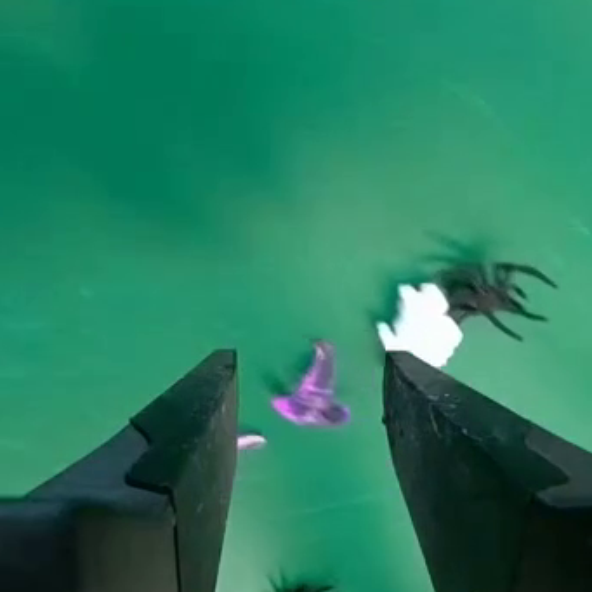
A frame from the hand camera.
As seen in the frame, on which horizontal side of the fingertips is the black spider?
Right.
Does the small white trinket lie within 18 millimeters of the gripper's line of approach? Write 1 for yes and 0 for no.
0
